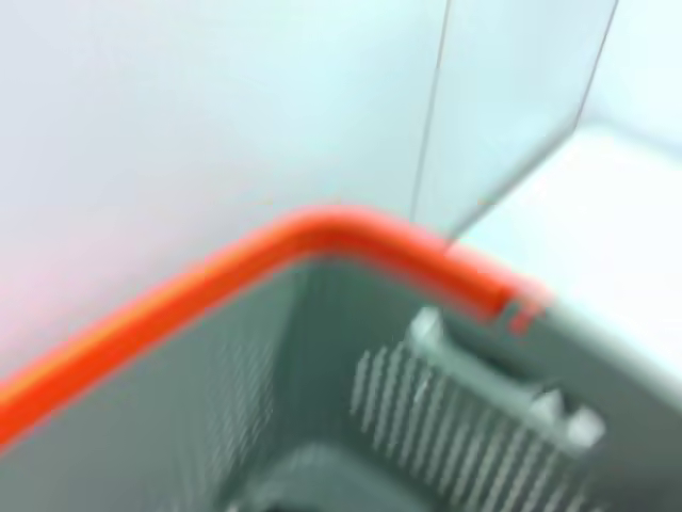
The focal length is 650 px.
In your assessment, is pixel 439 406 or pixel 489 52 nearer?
pixel 439 406

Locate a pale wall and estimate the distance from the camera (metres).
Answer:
(191,116), 0.307 metres

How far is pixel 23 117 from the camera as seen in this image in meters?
0.243

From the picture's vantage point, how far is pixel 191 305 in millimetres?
311

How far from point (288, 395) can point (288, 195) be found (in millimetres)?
129

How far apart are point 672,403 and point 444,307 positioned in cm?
11.3

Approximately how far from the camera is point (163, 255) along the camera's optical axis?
336 mm

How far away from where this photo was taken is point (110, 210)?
0.296 m

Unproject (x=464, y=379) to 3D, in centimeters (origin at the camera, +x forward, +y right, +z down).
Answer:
(36.2, 7.2, 6.6)

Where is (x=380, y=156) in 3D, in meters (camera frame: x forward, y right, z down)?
(0.467, 0.034, -0.075)

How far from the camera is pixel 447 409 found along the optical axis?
38.1 cm

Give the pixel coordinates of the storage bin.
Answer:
(353,351)

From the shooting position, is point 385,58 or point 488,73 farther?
point 488,73

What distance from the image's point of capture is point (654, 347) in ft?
1.757

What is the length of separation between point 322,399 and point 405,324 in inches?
3.86

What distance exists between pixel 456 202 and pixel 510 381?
0.988 feet

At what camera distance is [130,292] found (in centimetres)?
33.0

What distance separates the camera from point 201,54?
294 mm

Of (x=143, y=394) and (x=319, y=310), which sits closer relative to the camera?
(x=143, y=394)
